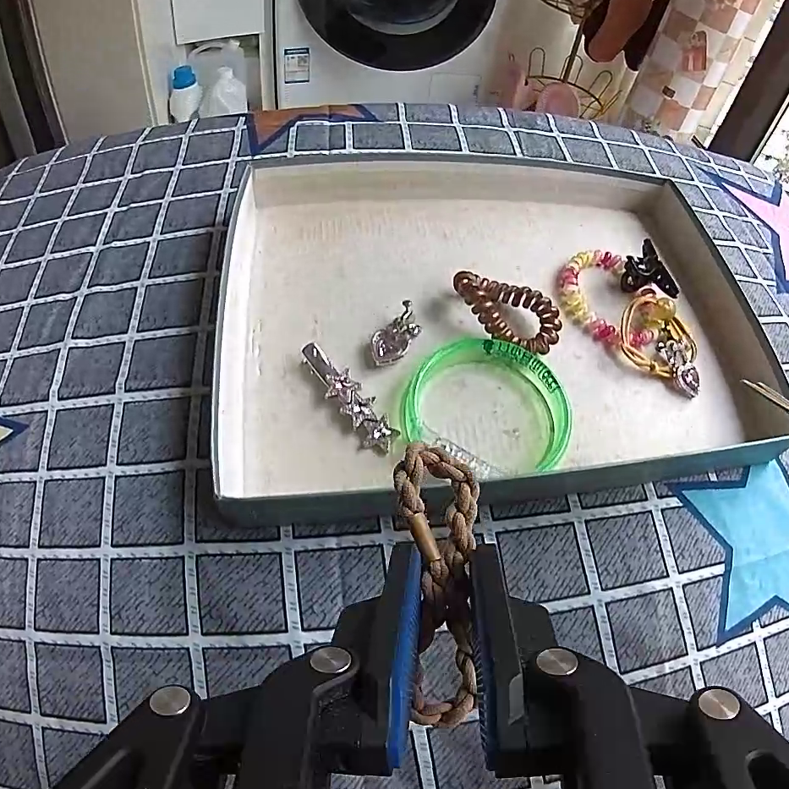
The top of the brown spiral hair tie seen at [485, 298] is 3cm above the table.
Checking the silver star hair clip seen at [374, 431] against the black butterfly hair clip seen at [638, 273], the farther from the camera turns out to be the black butterfly hair clip.
